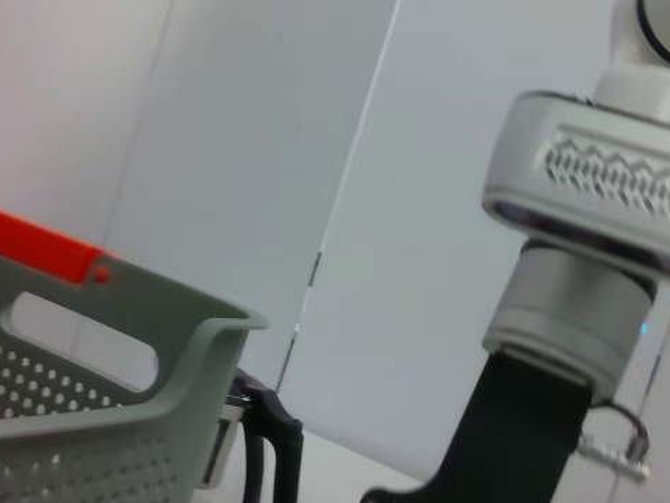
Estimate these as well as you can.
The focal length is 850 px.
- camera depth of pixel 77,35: 0.59 meters
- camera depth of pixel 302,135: 0.90 meters
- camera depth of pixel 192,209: 0.77 meters
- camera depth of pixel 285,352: 1.02 meters
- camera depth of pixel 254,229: 0.87 meters
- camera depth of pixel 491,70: 0.97 meters
